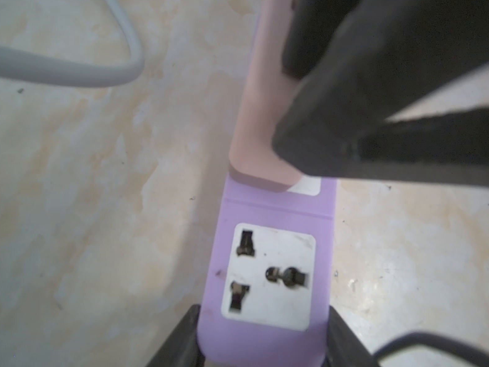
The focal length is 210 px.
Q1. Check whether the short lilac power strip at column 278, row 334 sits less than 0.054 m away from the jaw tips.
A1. Yes

